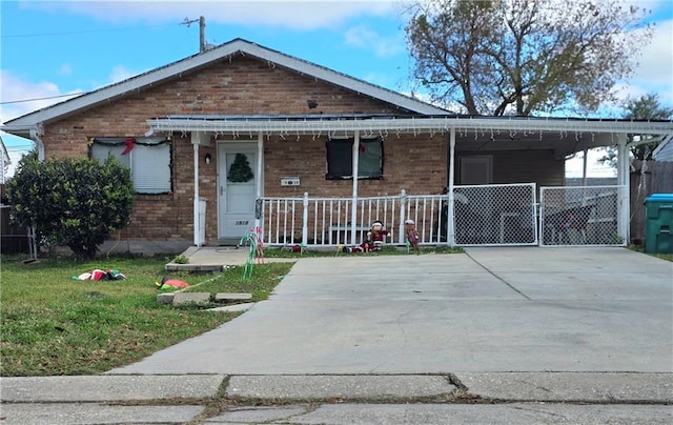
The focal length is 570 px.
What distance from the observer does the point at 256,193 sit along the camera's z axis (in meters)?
13.0

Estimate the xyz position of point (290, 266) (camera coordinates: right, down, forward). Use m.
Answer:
(-0.79, 0.93, 9.77)

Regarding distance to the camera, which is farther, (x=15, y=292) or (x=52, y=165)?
(x=52, y=165)

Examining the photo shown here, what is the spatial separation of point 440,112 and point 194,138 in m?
5.22

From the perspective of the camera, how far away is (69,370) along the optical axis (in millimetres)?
4574

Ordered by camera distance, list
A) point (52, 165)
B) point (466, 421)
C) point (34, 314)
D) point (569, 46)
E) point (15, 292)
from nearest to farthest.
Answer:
1. point (466, 421)
2. point (34, 314)
3. point (15, 292)
4. point (52, 165)
5. point (569, 46)

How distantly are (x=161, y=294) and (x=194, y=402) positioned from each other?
364 centimetres

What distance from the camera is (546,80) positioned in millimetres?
24656

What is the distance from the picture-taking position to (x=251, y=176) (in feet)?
43.0

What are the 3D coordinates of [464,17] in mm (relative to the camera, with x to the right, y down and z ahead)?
(5518, -8425, 24547)

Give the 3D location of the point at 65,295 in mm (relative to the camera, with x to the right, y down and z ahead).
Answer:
(-3588, 1094, 7531)

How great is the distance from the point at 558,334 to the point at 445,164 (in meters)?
7.47

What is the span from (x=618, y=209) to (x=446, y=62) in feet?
53.3

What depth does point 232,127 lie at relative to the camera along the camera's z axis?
37.4ft

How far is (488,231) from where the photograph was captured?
1233 cm

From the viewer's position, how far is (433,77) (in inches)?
1045

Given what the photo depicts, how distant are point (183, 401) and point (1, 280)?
22.1 ft

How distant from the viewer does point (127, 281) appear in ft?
30.2

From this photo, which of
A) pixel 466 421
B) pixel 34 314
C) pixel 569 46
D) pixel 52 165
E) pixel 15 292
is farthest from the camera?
pixel 569 46

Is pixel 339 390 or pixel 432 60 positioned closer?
pixel 339 390

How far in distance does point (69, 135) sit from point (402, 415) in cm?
1179

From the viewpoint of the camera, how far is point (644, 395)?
4.00 meters

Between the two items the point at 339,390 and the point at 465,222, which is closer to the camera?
the point at 339,390
